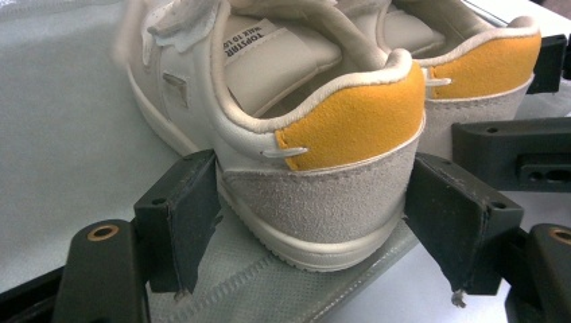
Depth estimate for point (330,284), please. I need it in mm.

Roughly 106 millimeters

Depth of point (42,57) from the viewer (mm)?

Roughly 161 millimeters

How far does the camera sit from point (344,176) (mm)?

Roughly 69 millimeters

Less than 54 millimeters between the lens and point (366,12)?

No

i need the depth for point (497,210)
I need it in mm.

Roughly 61 millimeters

